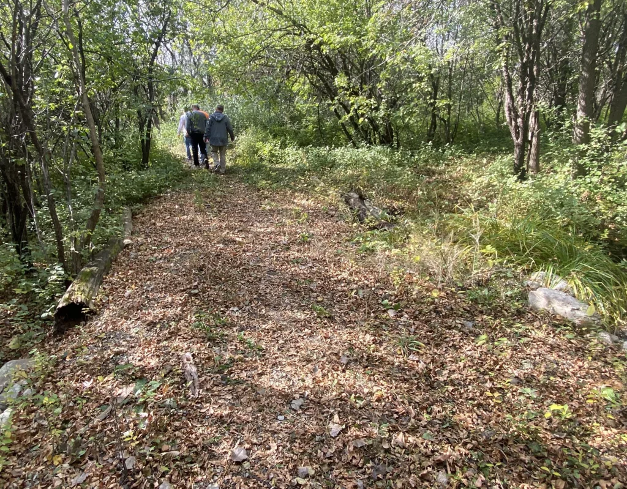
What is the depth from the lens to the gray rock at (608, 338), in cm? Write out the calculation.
Edge pixels: (597, 334), (618, 342)
Physical size across the view ≈ 22.7 cm
Size in pixels = sqrt((618 - 597)^2 + (342 - 334)^2) = 22 px
Focal length ≈ 350 px
Depth = focal length * physical size / size in pixels = 350 * 22.7 / 22 = 361.1 cm
